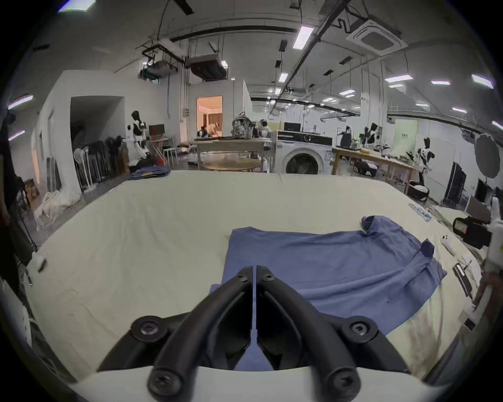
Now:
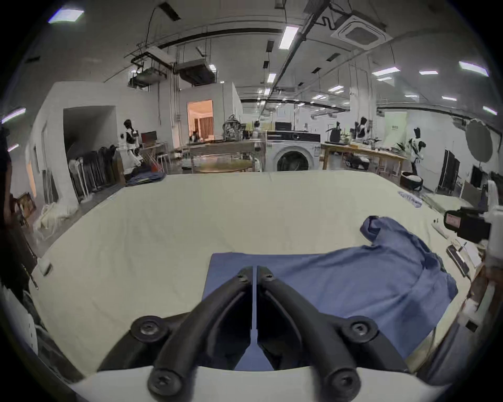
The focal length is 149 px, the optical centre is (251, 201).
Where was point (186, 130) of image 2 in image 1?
[194, 125]
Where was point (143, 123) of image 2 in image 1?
[151, 115]
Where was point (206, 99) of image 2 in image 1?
[216, 94]
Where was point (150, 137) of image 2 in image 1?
[158, 130]
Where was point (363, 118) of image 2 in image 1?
[373, 124]
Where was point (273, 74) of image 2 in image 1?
[285, 74]
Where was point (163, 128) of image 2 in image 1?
[171, 122]
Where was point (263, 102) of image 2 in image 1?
[273, 101]
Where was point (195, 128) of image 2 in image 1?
[203, 124]
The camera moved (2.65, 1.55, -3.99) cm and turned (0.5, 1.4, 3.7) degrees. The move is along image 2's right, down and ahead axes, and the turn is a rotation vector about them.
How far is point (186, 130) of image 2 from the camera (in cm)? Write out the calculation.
In image 1: (194, 125)
Lens distortion: too large to triangulate
Depth ≈ 565.9 cm
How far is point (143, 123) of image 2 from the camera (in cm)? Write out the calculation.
In image 1: (151, 115)
Lens distortion: too large to triangulate
Depth ≈ 405.3 cm
